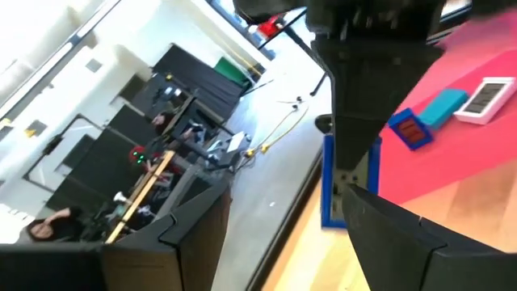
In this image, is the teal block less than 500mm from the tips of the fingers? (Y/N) Y
